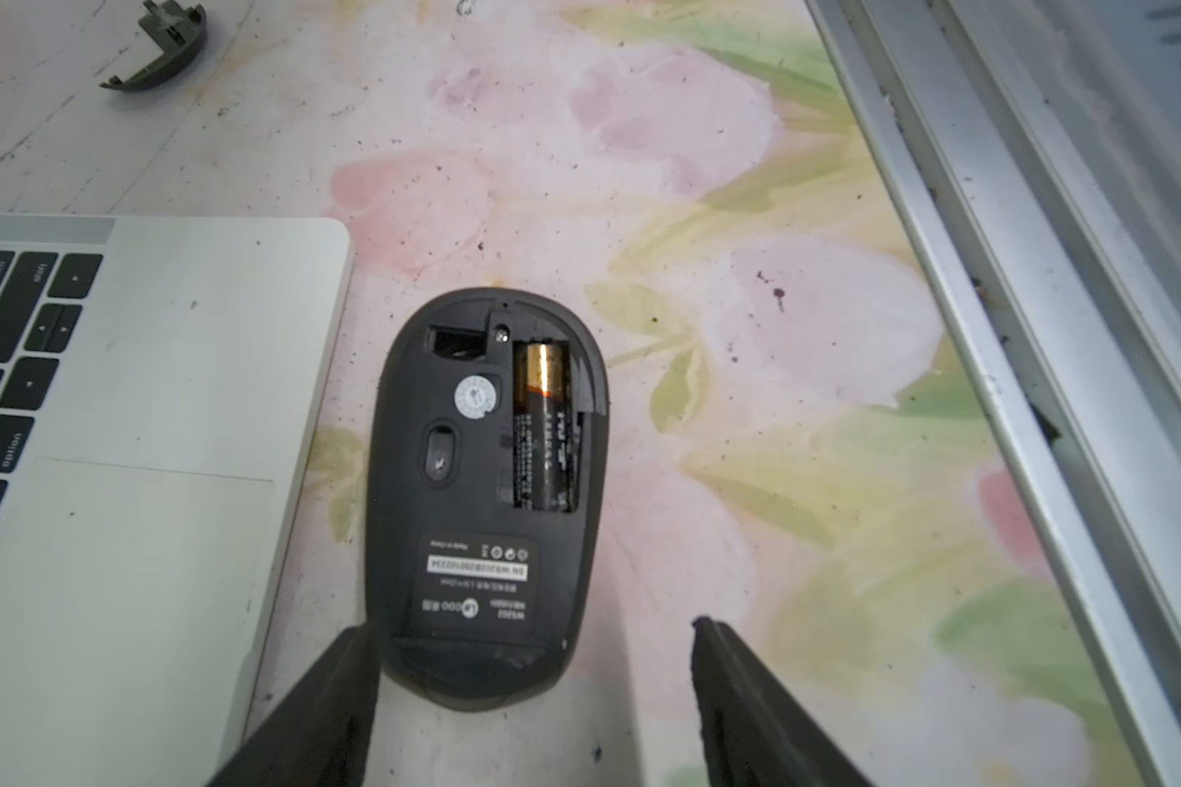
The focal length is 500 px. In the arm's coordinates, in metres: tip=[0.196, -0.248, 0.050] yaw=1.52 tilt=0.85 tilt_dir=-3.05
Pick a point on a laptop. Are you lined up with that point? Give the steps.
Laptop: pixel (83, 369)
Going straight down, the gripper lands at: (548, 642)
Gap right in the picture ≈ -0.154 m
Gap up in the picture ≈ 0.073 m
Picture right, in the arm's axes = (cos(yaw), sin(yaw)) = (cos(1.52), sin(1.52)) = (0.051, 0.999)
Picture up, in the arm's axes = (-sin(yaw), cos(yaw)) = (-0.999, 0.051)
Move = gap right × picture right + gap up × picture up = -0.154 × (0.051, 0.999) + 0.073 × (-0.999, 0.051) = (-0.081, -0.150) m
New position = tip + move = (0.196, -0.248) + (-0.081, -0.150) = (0.115, -0.398) m
Distance to move = √((-0.081)² + (-0.150)²) = 0.170 m
Lined up (within 0.02 m)? 0.170 ≥ 0.02, so no
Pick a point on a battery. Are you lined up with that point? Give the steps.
Battery: pixel (541, 360)
Going straight down, the gripper lands at: (548, 642)
Gap right in the picture ≈ 0.000 m
Gap up in the picture ≈ 0.062 m
Picture right, in the arm's axes = (cos(yaw), sin(yaw)) = (cos(1.52), sin(1.52)) = (0.051, 0.999)
Picture up, in the arm's axes = (-sin(yaw), cos(yaw)) = (-0.999, 0.051)
Move = gap right × picture right + gap up × picture up = 0.000 × (0.051, 0.999) + 0.062 × (-0.999, 0.051) = (-0.062, 0.003) m
New position = tip + move = (0.196, -0.248) + (-0.062, 0.003) = (0.134, -0.245) m
Distance to move = √((-0.062)² + 0.003²) = 0.062 m
Lined up (within 0.02 m)? 0.062 ≥ 0.02, so no
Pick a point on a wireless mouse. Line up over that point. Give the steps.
Wireless mouse: pixel (492, 397)
Going straight down, the gripper lands at: (548, 642)
Gap right in the picture ≈ -0.012 m
Gap up in the picture ≈ 0.051 m
Picture right, in the arm's axes = (cos(yaw), sin(yaw)) = (cos(1.52), sin(1.52)) = (0.051, 0.999)
Picture up, in the arm's axes = (-sin(yaw), cos(yaw)) = (-0.999, 0.051)
Move = gap right × picture right + gap up × picture up = -0.012 × (0.051, 0.999) + 0.051 × (-0.999, 0.051) = (-0.052, -0.009) m
New position = tip + move = (0.196, -0.248) + (-0.052, -0.009) = (0.144, -0.257) m
Distance to move = √((-0.052)² + (-0.009)²) = 0.053 m
Lined up before moving (within 0.02 m)? 0.053 ≥ 0.02, so no
